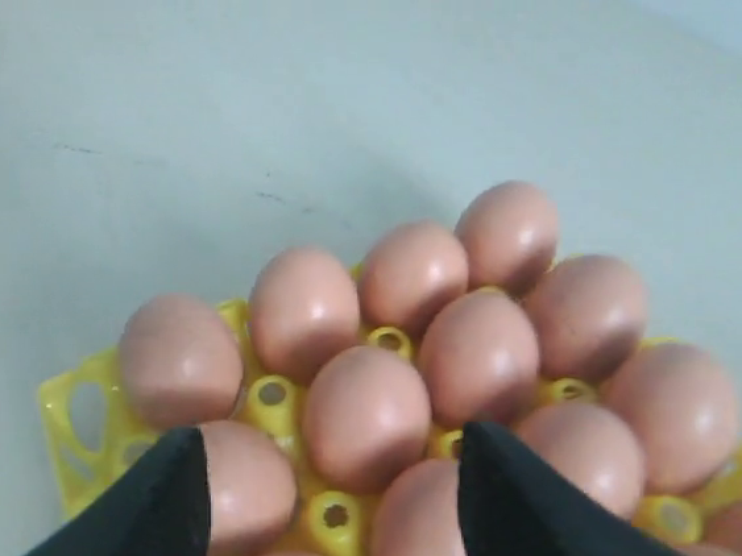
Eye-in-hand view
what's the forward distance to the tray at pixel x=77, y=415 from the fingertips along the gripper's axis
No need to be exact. 127 mm
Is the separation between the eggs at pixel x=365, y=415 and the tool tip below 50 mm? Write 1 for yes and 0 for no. 0
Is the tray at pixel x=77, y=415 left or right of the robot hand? left
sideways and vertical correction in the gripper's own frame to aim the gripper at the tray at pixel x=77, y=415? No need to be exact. left by 98 mm, then down by 64 mm
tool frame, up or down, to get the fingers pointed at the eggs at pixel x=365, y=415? down
